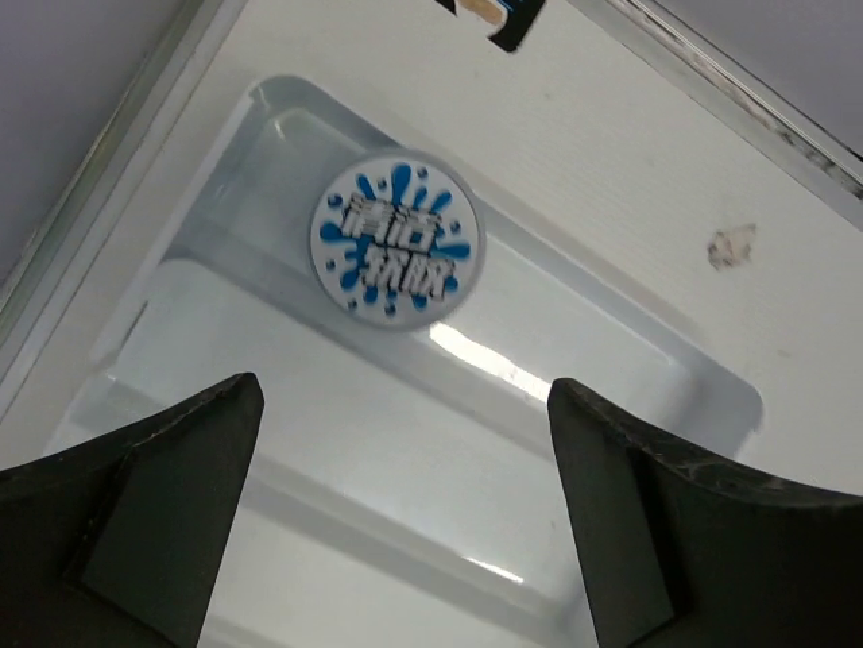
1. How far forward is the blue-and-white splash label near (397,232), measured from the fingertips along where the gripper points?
5.9 centimeters
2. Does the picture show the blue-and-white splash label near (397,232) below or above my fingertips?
above
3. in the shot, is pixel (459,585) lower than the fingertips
yes
